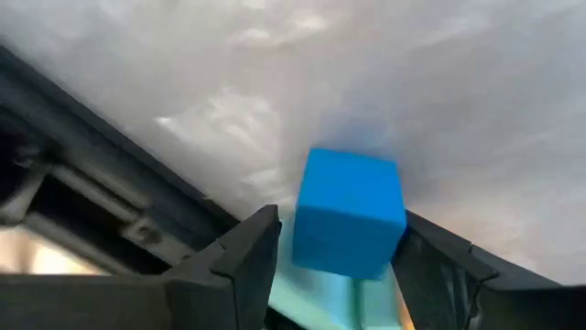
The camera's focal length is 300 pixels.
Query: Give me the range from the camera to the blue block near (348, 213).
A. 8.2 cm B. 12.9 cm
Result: A
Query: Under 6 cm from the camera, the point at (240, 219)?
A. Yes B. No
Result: B
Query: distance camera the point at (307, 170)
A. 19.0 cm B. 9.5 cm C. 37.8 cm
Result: B
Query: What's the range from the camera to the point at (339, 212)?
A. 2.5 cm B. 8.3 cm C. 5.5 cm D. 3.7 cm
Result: B
